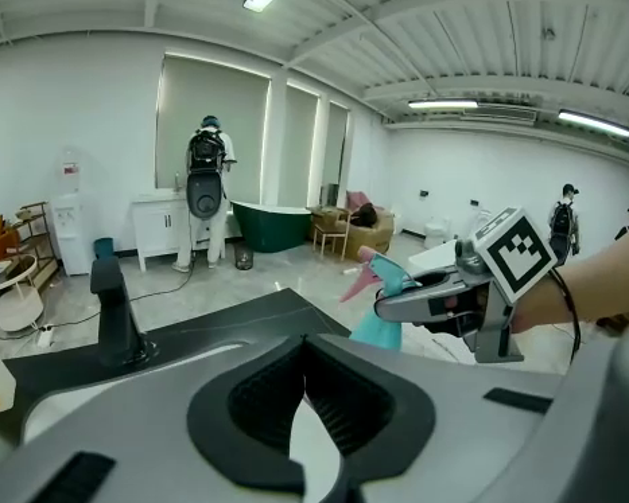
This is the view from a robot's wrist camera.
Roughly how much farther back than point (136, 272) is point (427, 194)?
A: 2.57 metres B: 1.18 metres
A
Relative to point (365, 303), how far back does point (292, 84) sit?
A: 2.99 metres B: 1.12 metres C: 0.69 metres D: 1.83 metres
C
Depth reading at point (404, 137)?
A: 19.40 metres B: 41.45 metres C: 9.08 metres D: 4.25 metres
D
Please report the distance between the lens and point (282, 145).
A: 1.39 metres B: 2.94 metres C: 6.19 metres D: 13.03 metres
B
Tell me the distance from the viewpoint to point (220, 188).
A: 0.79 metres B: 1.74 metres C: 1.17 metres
B
